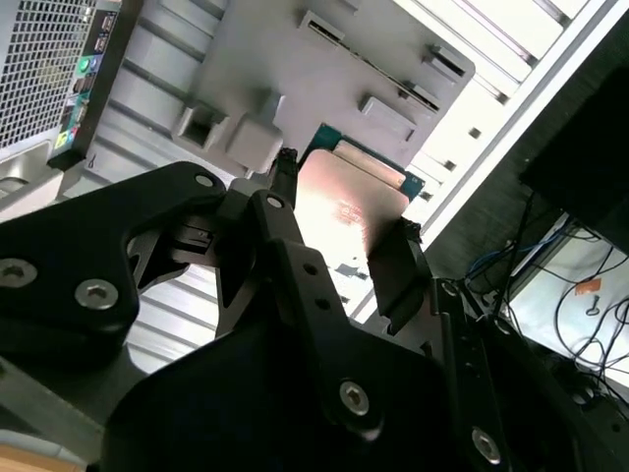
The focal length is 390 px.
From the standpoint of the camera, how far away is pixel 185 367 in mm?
62

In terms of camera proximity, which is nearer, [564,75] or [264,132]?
[264,132]

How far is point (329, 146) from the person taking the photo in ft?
0.45

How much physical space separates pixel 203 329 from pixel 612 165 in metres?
1.11

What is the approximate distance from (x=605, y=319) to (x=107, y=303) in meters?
1.82

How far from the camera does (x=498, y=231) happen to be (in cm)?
142.0

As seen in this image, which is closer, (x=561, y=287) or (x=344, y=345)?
(x=344, y=345)

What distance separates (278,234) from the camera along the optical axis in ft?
0.31

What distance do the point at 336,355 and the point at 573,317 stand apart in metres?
1.71

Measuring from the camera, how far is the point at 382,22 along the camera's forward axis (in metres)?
0.34

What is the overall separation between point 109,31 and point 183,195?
30.5 centimetres

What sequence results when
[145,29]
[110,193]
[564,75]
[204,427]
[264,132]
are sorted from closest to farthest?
1. [204,427]
2. [110,193]
3. [264,132]
4. [145,29]
5. [564,75]

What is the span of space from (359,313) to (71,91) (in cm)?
37.8

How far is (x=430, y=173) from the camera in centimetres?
41.1

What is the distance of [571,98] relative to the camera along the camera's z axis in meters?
1.20

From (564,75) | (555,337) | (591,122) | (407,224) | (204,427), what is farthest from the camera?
(555,337)

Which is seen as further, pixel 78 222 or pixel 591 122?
pixel 591 122

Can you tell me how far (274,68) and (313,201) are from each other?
9.90 inches

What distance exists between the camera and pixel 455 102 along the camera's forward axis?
1.236 feet

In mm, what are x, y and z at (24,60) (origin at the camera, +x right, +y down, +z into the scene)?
(-173, -104, 231)

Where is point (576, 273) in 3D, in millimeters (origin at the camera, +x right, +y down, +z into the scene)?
(918, 138, 1344)

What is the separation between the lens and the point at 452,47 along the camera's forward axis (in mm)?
345

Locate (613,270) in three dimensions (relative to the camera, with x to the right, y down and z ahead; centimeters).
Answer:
(105.2, 12.8, 134.7)
